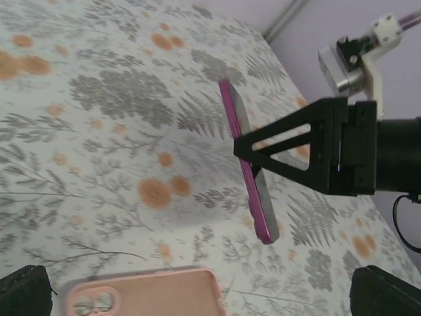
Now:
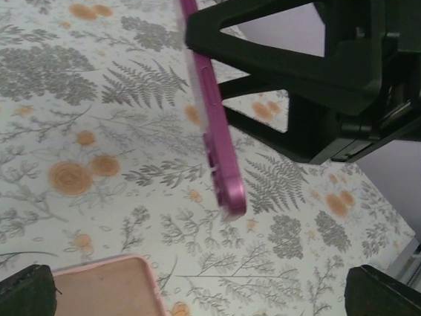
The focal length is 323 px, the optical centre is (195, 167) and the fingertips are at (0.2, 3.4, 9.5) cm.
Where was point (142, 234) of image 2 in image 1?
[208, 250]
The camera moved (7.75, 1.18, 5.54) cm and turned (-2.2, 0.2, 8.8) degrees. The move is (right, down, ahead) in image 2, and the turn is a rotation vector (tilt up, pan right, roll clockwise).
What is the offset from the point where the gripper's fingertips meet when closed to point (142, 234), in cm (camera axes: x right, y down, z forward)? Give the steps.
In image 1: (208, 250)
Lens distortion: small
With the camera's turn undone = (208, 250) rotated by (2.2, -0.2, -8.8) degrees = (218, 234)
Shift in x = 218 - 142 = 76 px
Pixels from centre = 218 - 195 = 23 px
Depth = (focal length × move right - pixels from centre × move ahead) / shift = (323 × 7.75 - 23 × 5.54) / 76 = (2503.25 - 127.42) / 76 = 2375.83 / 76 = 31.3 cm
Right of the camera = (x - centre x) × depth / focal length = (142 - 195) × 31.3 / 323 = -5.1 cm
Down from the camera = (y - centre y) × depth / focal length = (234 - 167) × 31.3 / 323 = 6.5 cm
Offset = (right, down, depth) - fingertips = (-5.1, 6.5, 31.3) - (0.2, 3.4, 9.5) = (-5.3, 3.1, 21.8) cm
Is that point where the fingertips would close? no
